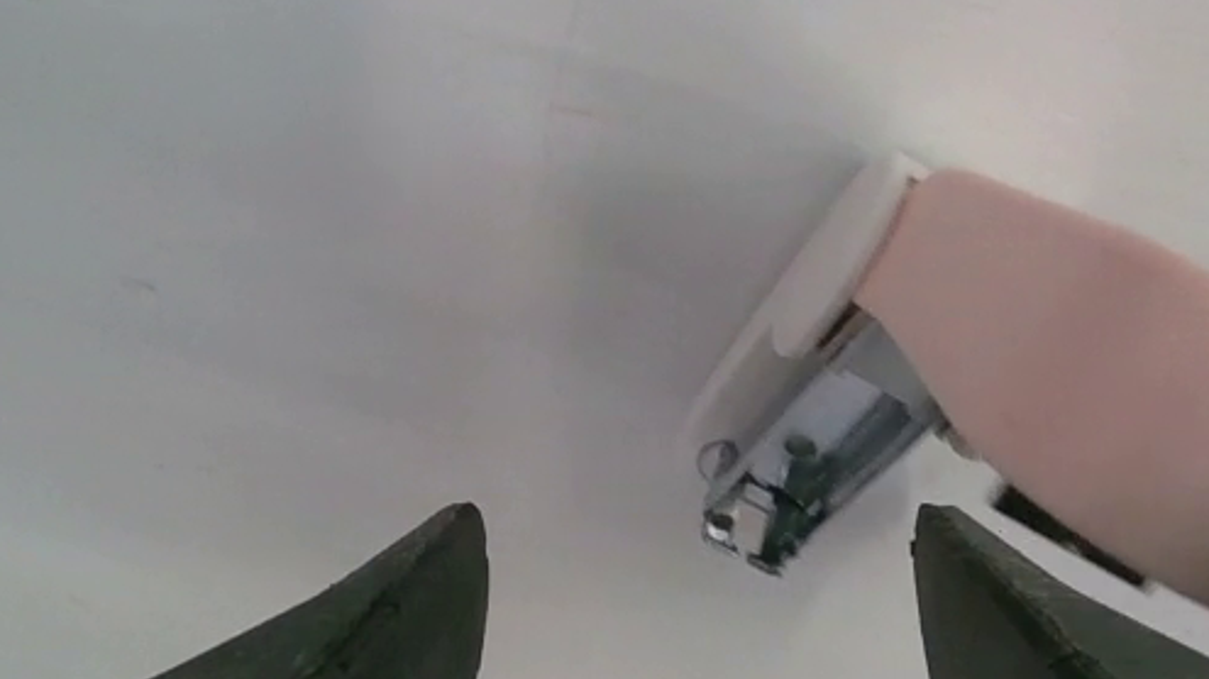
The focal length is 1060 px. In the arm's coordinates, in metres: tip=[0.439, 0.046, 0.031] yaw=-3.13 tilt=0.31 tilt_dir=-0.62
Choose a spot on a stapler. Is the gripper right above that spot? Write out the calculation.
Stapler: at (975, 321)
Where the gripper would land: (699, 527)
Gap right in the image ≈ 0.031 m
Gap up in the image ≈ 0.064 m
Image right, in the arm's axes = (cos(yaw), sin(yaw)) = (cos(-3.13), sin(-3.13)) = (-1.000, -0.012)
Image up, in the arm's axes = (-sin(yaw), cos(yaw)) = (0.012, -1.000)
Move = gap right × image right + gap up × image up = 0.031 × (-1.000, -0.012) + 0.064 × (0.012, -1.000) = (-0.030, -0.064) m
New position = tip + move = (0.439, 0.046) + (-0.030, -0.064) = (0.409, -0.018) m
Length of the move = √((-0.030)² + (-0.064)²) = 0.071 m
Lined up (within 0.02 m)? 0.071 ≥ 0.02, so no
